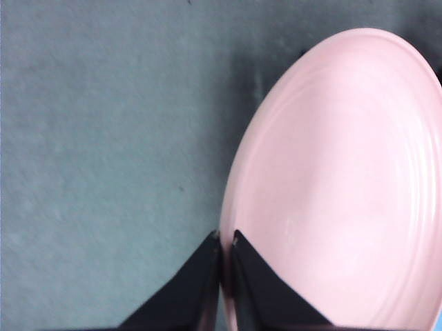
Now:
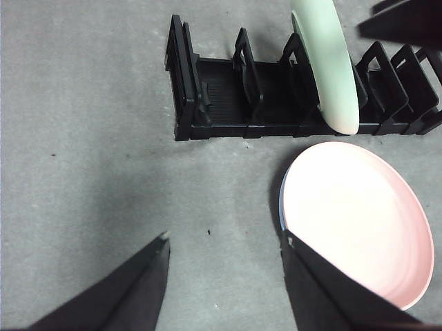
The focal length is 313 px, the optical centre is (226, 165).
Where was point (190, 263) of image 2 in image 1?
hidden
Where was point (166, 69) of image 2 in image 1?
hidden
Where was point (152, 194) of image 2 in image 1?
hidden
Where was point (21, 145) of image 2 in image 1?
[157, 179]
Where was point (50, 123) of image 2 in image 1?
[179, 157]
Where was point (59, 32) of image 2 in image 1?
[185, 54]
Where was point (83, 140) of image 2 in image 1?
[206, 175]
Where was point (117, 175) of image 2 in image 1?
hidden
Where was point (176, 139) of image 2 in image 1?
hidden
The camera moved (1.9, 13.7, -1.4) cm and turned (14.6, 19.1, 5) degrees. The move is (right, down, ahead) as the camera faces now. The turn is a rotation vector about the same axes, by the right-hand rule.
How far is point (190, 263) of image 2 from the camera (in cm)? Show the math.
Match in image 1: hidden, so can't triangulate
Estimated depth ≈ 31.9 cm
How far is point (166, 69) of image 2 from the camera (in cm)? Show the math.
Match in image 1: hidden, so can't triangulate
Estimated depth ≈ 41.2 cm
